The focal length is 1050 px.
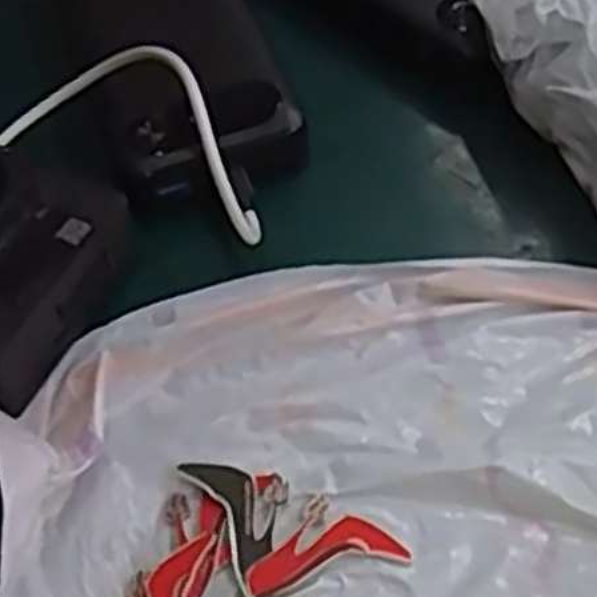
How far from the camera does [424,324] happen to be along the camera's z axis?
344 mm

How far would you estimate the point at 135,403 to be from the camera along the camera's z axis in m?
0.342

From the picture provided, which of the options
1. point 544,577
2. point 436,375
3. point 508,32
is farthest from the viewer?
point 508,32

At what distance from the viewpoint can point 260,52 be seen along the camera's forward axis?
430 millimetres

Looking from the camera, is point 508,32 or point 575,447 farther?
point 508,32

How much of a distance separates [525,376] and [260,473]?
9.0cm

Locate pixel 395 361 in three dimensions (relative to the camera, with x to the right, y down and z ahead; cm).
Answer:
(3.1, 2.0, 34.0)

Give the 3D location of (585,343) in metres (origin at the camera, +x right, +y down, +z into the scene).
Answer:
(0.094, 0.015, 0.341)

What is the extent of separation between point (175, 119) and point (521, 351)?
0.488 ft

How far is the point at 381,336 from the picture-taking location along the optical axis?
1.133 feet

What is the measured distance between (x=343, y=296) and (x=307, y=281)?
14mm

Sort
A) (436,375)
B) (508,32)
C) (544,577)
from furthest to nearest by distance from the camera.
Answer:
(508,32)
(436,375)
(544,577)

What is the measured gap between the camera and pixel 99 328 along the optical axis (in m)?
0.360

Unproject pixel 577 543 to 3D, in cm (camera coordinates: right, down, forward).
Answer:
(8.2, 7.1, 30.7)

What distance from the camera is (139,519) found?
12.58 inches

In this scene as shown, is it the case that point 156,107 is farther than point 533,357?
Yes

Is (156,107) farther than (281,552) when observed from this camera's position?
Yes

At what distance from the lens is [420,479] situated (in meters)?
0.316

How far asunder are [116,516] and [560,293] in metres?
0.159

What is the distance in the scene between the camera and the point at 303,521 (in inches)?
12.35

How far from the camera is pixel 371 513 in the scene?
31.5cm

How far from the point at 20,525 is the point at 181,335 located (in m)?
0.084

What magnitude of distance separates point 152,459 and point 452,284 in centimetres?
11.3
